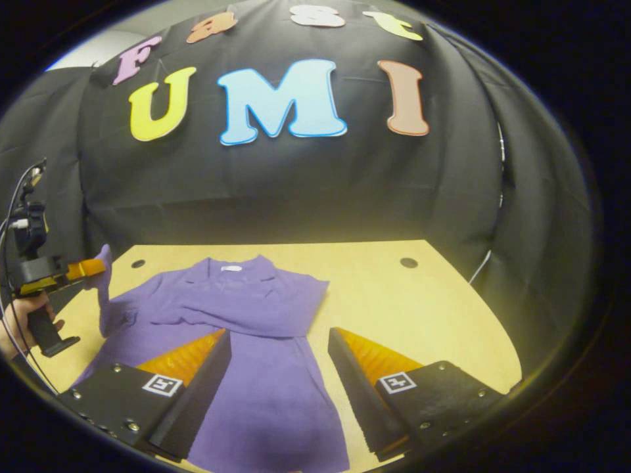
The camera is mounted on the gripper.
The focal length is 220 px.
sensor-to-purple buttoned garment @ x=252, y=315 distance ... 0.330 metres.
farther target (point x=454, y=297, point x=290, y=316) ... Point x=454, y=297.
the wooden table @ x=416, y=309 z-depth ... 0.369 metres.
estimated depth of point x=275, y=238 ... 0.637 metres.
